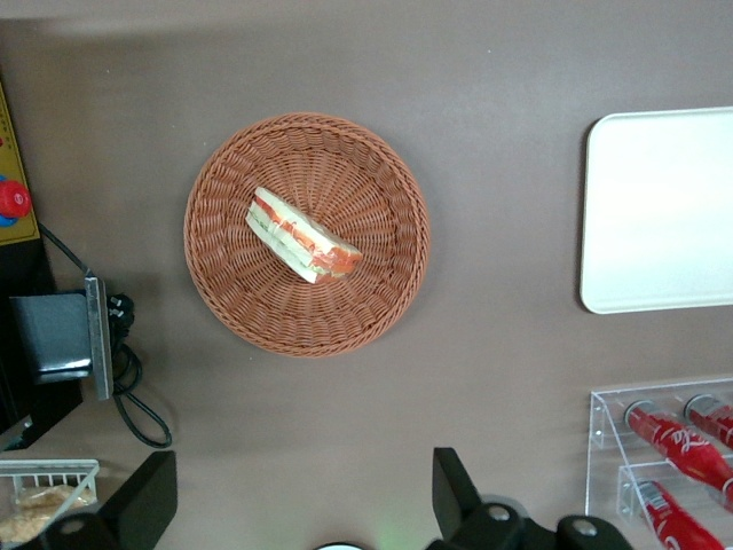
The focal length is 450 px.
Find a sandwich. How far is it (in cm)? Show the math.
Pixel: (302, 236)
Edges: (283, 261), (311, 220)
Apparent span = √((311 - 283)² + (261 - 220)²) = 50 px
Physical span ≈ 5.4 cm
Depth = focal length · physical span / apparent span = 450 · 5.4 / 50 = 48.6 cm
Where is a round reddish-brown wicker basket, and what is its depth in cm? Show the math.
Pixel: (229, 287)
Edges: (184, 235), (430, 235)
Apparent span = 430 - 184 = 246 px
Physical span ≈ 29.2 cm
Depth = focal length · physical span / apparent span = 450 · 29.2 / 246 = 53.4 cm
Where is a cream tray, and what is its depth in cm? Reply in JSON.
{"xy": [659, 212], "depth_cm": 59.3}
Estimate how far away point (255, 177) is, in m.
0.556
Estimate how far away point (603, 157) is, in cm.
57.4
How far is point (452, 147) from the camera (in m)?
0.567
